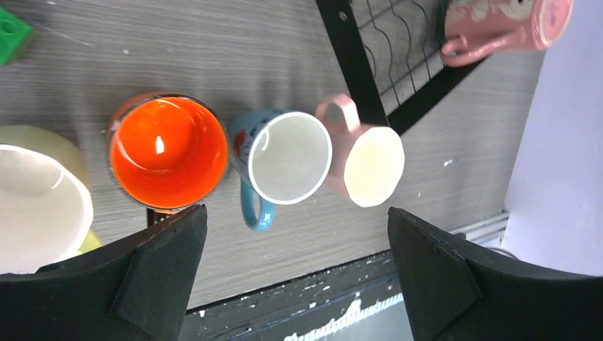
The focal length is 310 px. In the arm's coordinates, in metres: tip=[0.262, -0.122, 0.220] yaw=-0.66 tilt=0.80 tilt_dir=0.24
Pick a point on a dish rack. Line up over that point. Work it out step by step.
Dish rack: pixel (386, 32)
Where the gripper would land: (191, 144)
Gap right in the picture ≈ 0.248 m
Gap up in the picture ≈ 0.124 m
Picture right, in the arm's axes = (cos(yaw), sin(yaw)) = (cos(-0.66), sin(-0.66)) = (0.790, -0.613)
Picture up, in the arm's axes = (-sin(yaw), cos(yaw)) = (0.613, 0.790)
Move = gap right · picture right + gap up · picture up = 0.248 · (0.790, -0.613) + 0.124 · (0.613, 0.790) = (0.272, -0.054) m
Target = tip + move = (0.262, -0.122) + (0.272, -0.054) = (0.534, -0.176) m
Length of the move = √(0.272² + (-0.054)²) = 0.277 m
Already lined up (within 0.02 m)? 0.277 ≥ 0.02, so no
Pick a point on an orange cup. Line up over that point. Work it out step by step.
Orange cup: pixel (166, 134)
Where the gripper would land: (191, 144)
Gap right in the picture ≈ -0.022 m
Gap up in the picture ≈ 0.012 m
Picture right, in the arm's axes = (cos(yaw), sin(yaw)) = (cos(-0.66), sin(-0.66)) = (0.790, -0.613)
Picture up, in the arm's axes = (-sin(yaw), cos(yaw)) = (0.613, 0.790)
Move = gap right · picture right + gap up · picture up = -0.022 · (0.790, -0.613) + 0.012 · (0.613, 0.790) = (-0.010, 0.023) m
Target = tip + move = (0.262, -0.122) + (-0.010, 0.023) = (0.252, -0.099) m
Length of the move = √((-0.010)² + 0.023²) = 0.025 m
Already lined up (within 0.02 m)? 0.025 ≥ 0.02, so no
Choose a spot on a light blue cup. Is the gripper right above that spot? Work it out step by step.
Light blue cup: pixel (281, 150)
Where the gripper would land: (191, 144)
Gap right in the picture ≈ 0.088 m
Gap up in the picture ≈ -0.011 m
Picture right, in the arm's axes = (cos(yaw), sin(yaw)) = (cos(-0.66), sin(-0.66)) = (0.790, -0.613)
Picture up, in the arm's axes = (-sin(yaw), cos(yaw)) = (0.613, 0.790)
Move = gap right · picture right + gap up · picture up = 0.088 · (0.790, -0.613) + (-0.011) · (0.613, 0.790) = (0.063, -0.063) m
Target = tip + move = (0.262, -0.122) + (0.063, -0.063) = (0.325, -0.185) m
Length of the move = √(0.063² + (-0.063)²) = 0.089 m
Lined up (within 0.02 m)? 0.089 ≥ 0.02, so no
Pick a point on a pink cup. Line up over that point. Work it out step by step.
Pink cup: pixel (491, 26)
Where the gripper would land: (191, 144)
Gap right in the picture ≈ 0.353 m
Gap up in the picture ≈ 0.131 m
Picture right, in the arm's axes = (cos(yaw), sin(yaw)) = (cos(-0.66), sin(-0.66)) = (0.790, -0.613)
Picture up, in the arm's axes = (-sin(yaw), cos(yaw)) = (0.613, 0.790)
Move = gap right · picture right + gap up · picture up = 0.353 · (0.790, -0.613) + 0.131 · (0.613, 0.790) = (0.359, -0.113) m
Target = tip + move = (0.262, -0.122) + (0.359, -0.113) = (0.621, -0.235) m
Length of the move = √(0.359² + (-0.113)²) = 0.376 m
Already lined up (within 0.02 m)? 0.376 ≥ 0.02, so no
